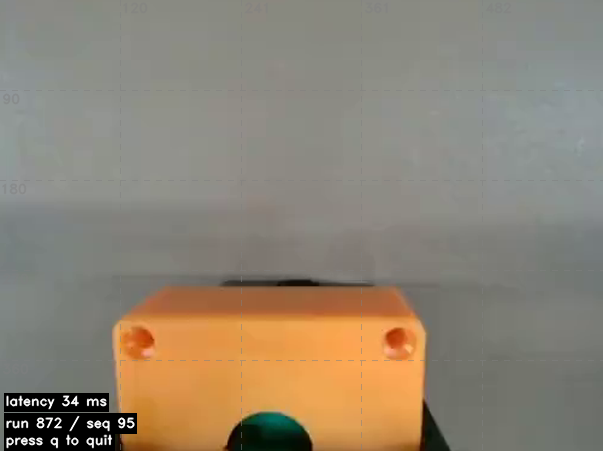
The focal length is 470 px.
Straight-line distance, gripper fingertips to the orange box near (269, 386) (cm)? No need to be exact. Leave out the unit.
5
